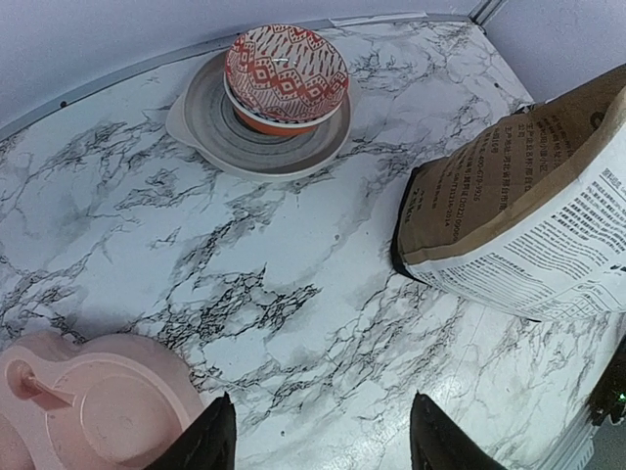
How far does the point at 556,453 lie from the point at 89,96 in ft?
2.636

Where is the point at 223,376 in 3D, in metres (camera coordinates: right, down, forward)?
(-0.087, 0.122, 0.274)

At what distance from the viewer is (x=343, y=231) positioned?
0.339 m

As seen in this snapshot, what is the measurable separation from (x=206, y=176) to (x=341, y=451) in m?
0.306

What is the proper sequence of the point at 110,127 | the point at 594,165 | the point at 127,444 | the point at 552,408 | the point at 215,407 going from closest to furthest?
the point at 215,407
the point at 594,165
the point at 127,444
the point at 110,127
the point at 552,408

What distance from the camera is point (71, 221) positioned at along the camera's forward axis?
0.881 feet

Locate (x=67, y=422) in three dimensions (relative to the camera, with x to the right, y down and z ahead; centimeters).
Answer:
(-21.6, 15.5, 19.7)

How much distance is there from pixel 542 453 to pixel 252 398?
1.374 ft

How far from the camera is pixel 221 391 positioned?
0.270m

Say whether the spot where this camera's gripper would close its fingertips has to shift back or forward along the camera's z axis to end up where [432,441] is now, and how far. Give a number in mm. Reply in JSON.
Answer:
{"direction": "back", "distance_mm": 23}

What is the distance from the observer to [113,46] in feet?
0.972

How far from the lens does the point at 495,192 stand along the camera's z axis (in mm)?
201

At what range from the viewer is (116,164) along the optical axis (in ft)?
0.966

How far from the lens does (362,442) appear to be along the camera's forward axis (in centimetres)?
28.7

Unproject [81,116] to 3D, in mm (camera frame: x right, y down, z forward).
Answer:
(-275, -145, 295)

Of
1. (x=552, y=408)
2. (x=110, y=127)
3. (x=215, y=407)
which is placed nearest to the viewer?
(x=215, y=407)

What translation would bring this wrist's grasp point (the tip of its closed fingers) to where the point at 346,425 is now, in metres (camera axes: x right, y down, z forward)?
(0.026, 0.126, 0.195)

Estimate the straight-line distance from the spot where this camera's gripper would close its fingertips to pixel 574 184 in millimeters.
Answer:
170

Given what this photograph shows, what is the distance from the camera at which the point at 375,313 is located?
32.4 cm

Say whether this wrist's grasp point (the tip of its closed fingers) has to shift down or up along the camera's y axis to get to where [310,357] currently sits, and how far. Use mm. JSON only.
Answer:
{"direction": "down", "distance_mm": 56}

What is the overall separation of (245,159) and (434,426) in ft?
0.982

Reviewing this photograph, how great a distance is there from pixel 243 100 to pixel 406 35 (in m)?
0.359

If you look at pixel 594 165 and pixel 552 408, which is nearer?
pixel 594 165

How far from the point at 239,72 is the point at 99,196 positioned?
188mm

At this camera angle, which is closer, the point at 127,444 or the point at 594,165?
the point at 594,165

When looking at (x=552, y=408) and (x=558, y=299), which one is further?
(x=552, y=408)

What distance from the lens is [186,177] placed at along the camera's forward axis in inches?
12.23
